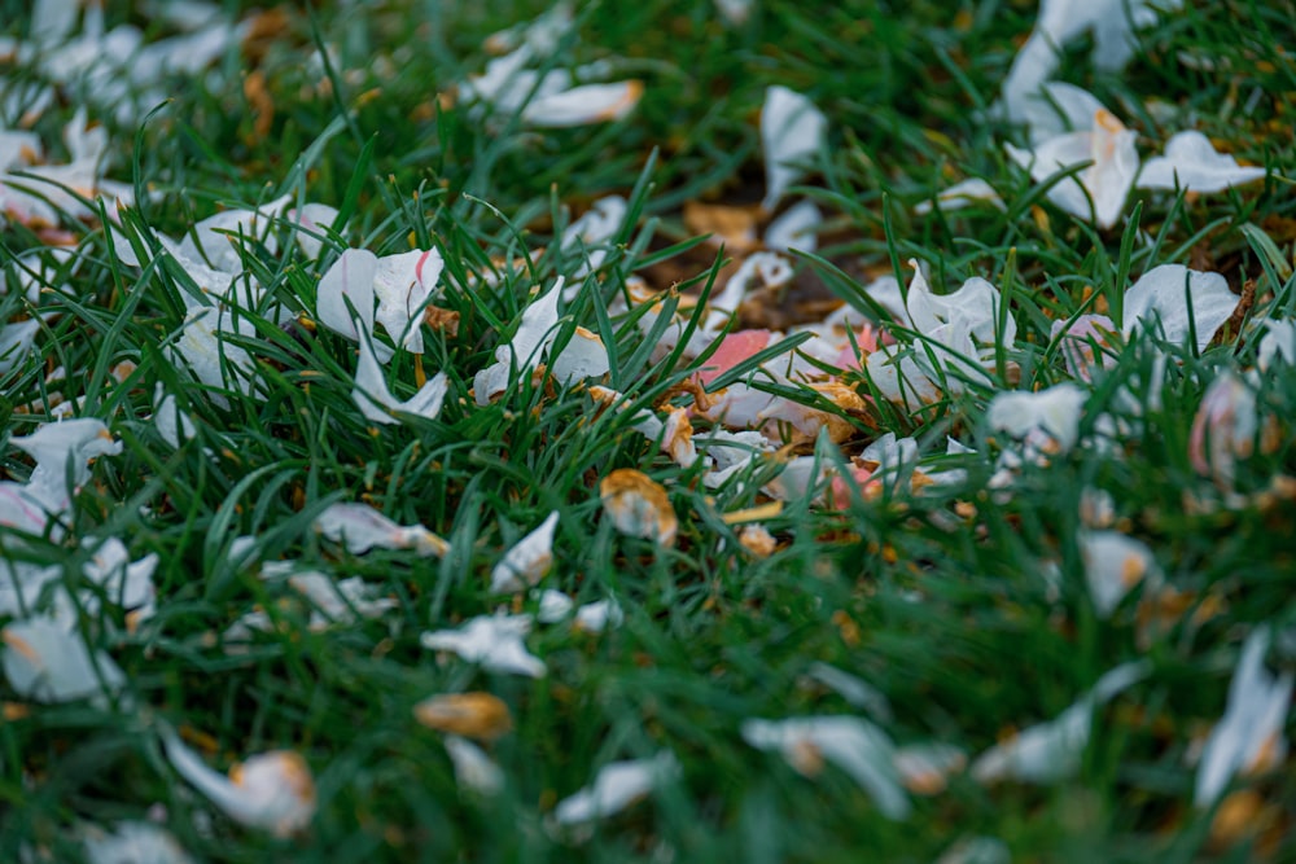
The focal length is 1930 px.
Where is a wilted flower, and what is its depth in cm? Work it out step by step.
Position in the image: (252, 786)
Edge pixels: (167, 758), (314, 807)
Size in the image = √((314 - 167)² + (807 - 758)²) = 155 px
Physical size ≈ 3.4 cm
Depth = focal length · physical size / size in the image = 1930 · 3.4 / 155 = 42.3 cm
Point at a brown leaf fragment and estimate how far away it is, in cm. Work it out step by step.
Position in the image: (465, 715)
Edge pixels: (414, 709), (512, 719)
Size in the image = √((512 - 414)² + (719 - 709)²) = 99 px
Physical size ≈ 2.2 cm
Depth = focal length · physical size / size in the image = 1930 · 2.2 / 99 = 42.9 cm
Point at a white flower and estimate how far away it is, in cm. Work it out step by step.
Position in the image: (837, 750)
Edge pixels: (745, 720), (907, 797)
Size in the image = √((907 - 745)² + (797 - 720)²) = 179 px
Physical size ≈ 3.8 cm
Depth = focal length · physical size / size in the image = 1930 · 3.8 / 179 = 41.0 cm
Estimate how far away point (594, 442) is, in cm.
52.2
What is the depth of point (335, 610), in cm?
48.2
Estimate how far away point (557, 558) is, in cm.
50.5
